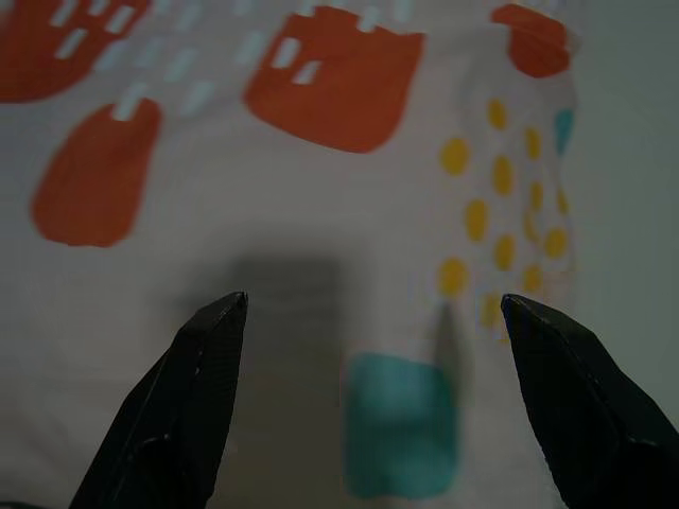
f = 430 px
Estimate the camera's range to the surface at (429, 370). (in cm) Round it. Around 15 cm.
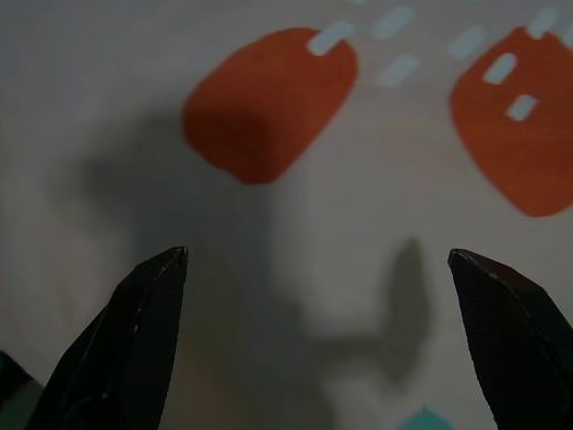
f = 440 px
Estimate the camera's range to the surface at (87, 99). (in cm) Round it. Around 14 cm.
